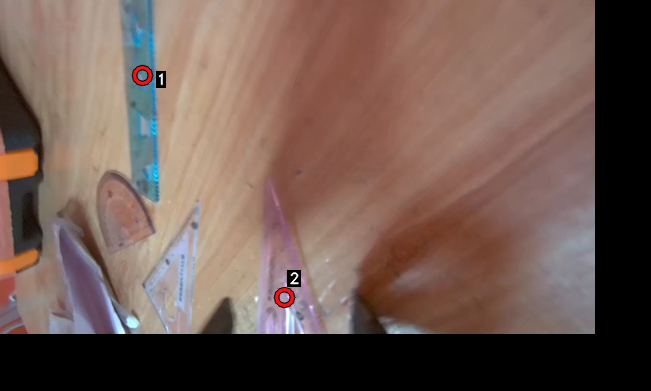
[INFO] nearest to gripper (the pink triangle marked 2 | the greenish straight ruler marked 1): the pink triangle
